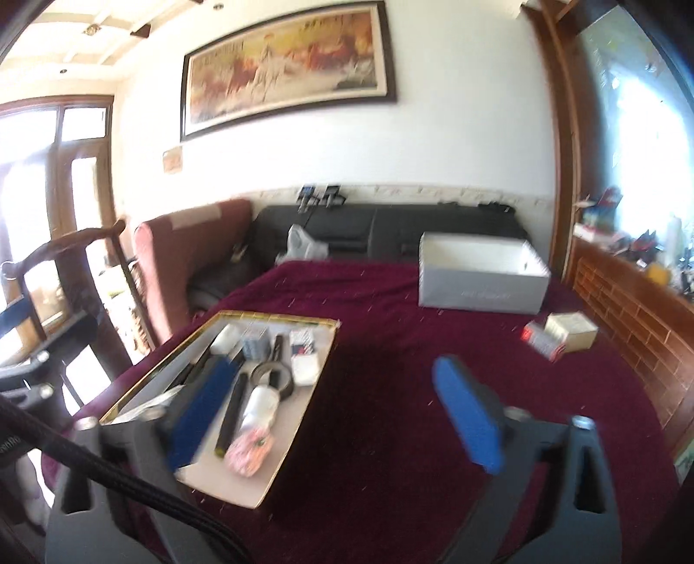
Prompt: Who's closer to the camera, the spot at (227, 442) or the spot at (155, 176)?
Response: the spot at (227, 442)

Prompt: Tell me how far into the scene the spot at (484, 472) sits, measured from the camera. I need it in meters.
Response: 0.19 m

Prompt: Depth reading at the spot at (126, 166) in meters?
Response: 2.17 m

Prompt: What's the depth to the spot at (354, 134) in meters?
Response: 1.58 m

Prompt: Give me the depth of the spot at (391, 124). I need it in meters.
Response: 1.49 m

